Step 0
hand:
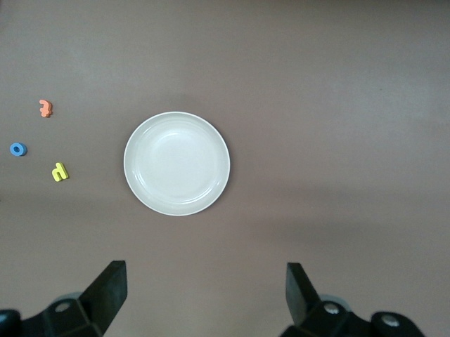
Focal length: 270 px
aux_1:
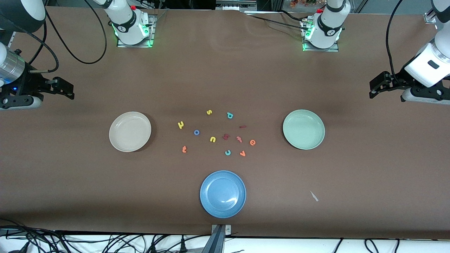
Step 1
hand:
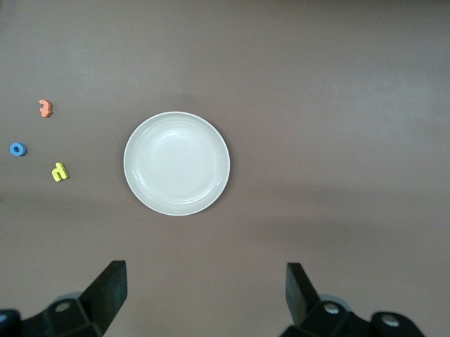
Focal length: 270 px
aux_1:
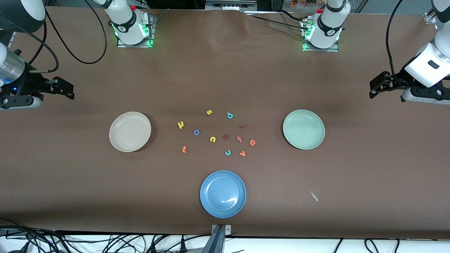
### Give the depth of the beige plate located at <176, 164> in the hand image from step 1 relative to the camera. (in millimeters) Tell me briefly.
529 millimeters, roughly.

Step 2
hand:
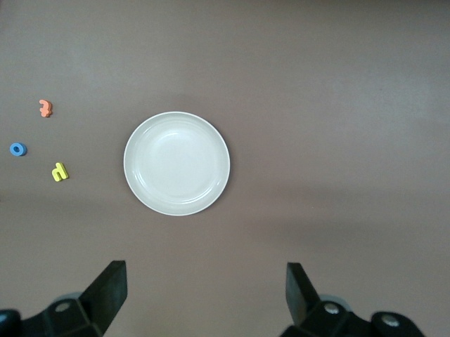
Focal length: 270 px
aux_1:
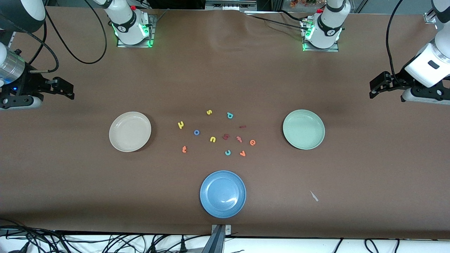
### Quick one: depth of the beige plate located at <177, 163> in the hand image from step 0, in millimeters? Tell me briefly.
Close to 529 millimeters.

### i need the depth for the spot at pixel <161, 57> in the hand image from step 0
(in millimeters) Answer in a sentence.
I'd estimate 499 millimeters.

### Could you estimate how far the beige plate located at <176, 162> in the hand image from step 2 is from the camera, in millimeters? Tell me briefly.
Estimated at 529 millimeters.

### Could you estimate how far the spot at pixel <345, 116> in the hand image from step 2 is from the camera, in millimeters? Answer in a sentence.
Its depth is about 525 millimeters.

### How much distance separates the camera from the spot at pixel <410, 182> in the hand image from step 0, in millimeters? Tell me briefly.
Maybe 550 millimeters.

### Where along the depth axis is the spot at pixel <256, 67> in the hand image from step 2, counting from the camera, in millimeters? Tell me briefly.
506 millimeters.

